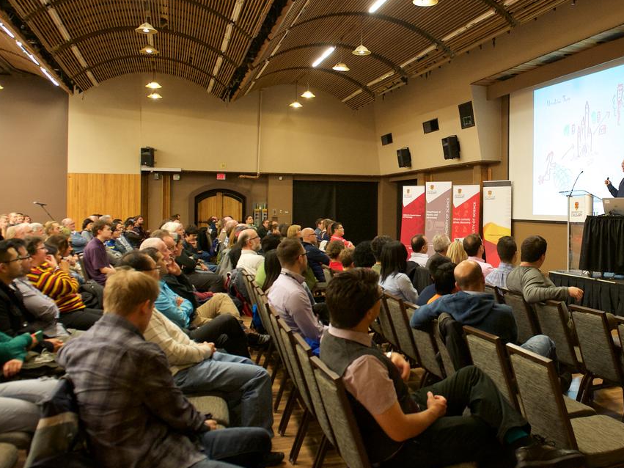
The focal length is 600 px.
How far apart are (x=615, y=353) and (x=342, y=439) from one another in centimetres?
199

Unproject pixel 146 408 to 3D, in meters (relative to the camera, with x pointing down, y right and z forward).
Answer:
(0.58, -0.55, 2.03)

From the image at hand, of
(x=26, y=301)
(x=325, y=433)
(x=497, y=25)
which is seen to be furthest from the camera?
(x=497, y=25)

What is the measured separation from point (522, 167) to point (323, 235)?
4.14m

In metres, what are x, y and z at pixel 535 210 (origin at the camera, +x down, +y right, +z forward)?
(-0.45, 4.24, 11.12)

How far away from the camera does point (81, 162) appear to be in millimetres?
16703

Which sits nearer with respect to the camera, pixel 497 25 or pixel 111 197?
pixel 497 25

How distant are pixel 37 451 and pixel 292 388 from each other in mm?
2313

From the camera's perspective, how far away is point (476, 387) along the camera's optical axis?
2.37m

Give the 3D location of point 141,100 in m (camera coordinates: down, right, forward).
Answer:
(-3.69, -4.69, 16.95)

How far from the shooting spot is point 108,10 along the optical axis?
37.8 ft

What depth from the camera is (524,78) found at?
442 inches

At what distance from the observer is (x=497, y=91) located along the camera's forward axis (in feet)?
39.7

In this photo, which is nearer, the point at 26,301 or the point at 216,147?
the point at 26,301

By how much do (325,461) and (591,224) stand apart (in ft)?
15.1

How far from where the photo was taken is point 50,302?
13.5ft

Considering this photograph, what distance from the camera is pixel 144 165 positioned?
1675 centimetres

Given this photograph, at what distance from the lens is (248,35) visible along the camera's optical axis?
1130cm

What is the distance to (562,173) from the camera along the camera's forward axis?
33.9 ft

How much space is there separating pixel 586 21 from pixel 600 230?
4.05m

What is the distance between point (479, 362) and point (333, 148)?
15203 mm

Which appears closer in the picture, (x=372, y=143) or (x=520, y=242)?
(x=520, y=242)

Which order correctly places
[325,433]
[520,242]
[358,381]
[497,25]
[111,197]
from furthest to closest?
[111,197]
[520,242]
[497,25]
[325,433]
[358,381]
